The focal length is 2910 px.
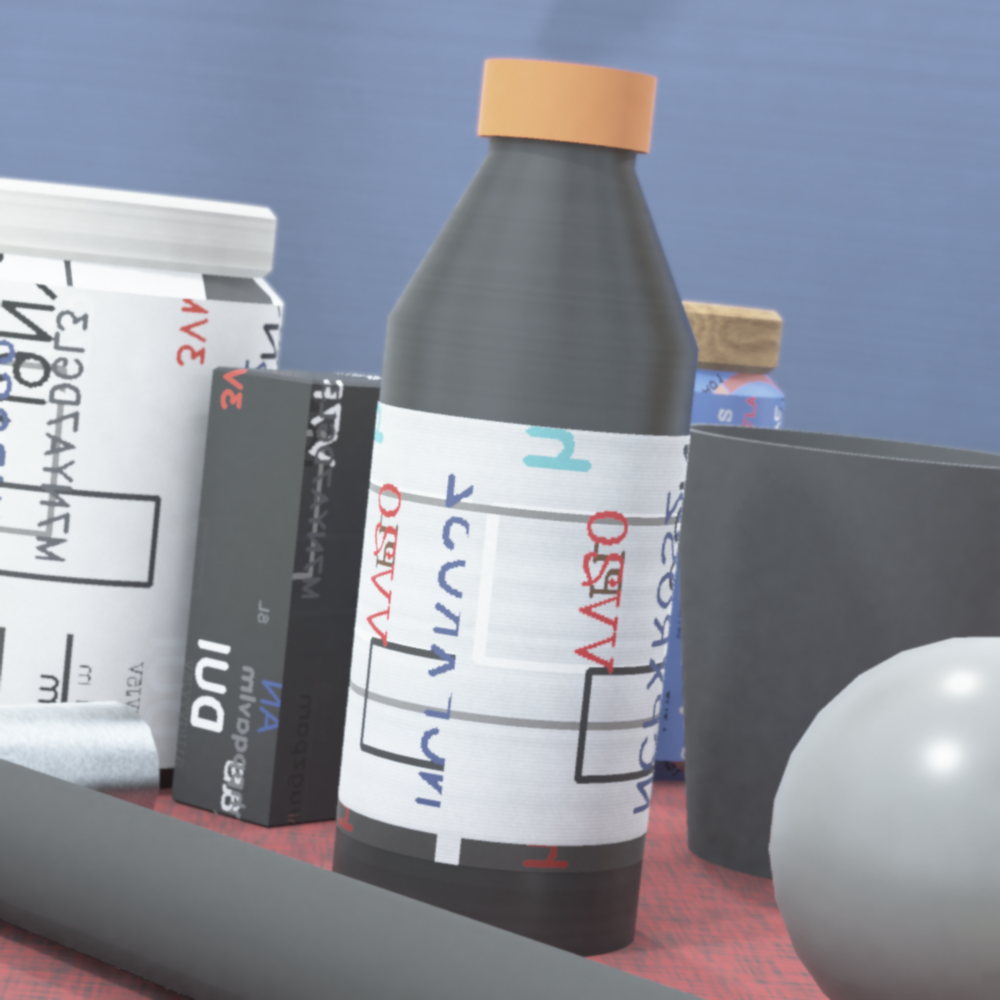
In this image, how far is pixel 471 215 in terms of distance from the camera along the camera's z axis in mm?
498

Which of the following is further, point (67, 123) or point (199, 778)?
point (67, 123)

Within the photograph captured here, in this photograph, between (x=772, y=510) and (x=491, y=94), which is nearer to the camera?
(x=491, y=94)

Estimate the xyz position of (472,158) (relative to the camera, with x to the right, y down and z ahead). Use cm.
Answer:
(-1.1, -14.0, 119.0)

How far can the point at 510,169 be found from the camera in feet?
1.631

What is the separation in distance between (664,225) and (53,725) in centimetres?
67.6

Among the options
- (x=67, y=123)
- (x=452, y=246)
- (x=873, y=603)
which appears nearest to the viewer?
(x=452, y=246)

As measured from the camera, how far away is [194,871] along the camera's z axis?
16.99 inches

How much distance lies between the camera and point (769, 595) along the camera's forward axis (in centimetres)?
57.1

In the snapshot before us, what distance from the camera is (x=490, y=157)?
19.82 inches

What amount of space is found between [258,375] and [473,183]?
93 millimetres

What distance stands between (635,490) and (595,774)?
4.9 cm

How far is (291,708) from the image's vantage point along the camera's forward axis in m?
0.579

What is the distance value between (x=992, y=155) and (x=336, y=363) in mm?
281

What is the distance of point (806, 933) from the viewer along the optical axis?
440mm

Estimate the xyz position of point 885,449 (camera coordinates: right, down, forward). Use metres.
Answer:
(0.084, -0.011, 0.636)

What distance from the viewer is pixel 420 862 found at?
1.618 ft
